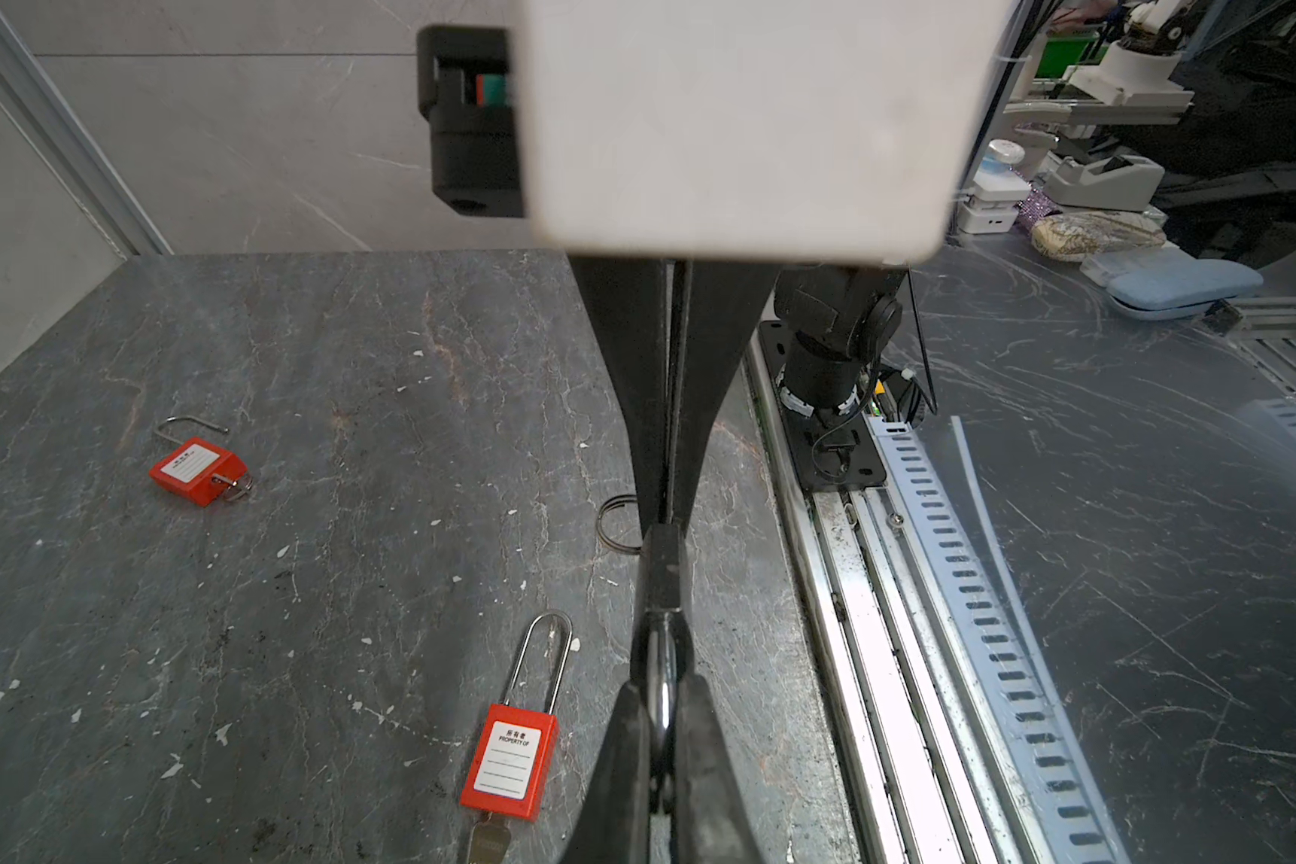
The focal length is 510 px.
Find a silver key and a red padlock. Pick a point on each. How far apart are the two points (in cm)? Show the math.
Silver key: pixel (492, 835), depth ≈ 26.3 cm
Red padlock: pixel (517, 741), depth ≈ 27.6 cm
Difference across the image ≈ 3.9 cm
Depth difference = 27.6 − 26.3 = 1.3 cm
Distance = √(difference across the image² + depth difference²) = √(3.9² + 1.3²) = 4.1 cm
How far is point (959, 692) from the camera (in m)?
0.314
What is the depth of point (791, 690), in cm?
31.4
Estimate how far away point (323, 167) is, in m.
0.613
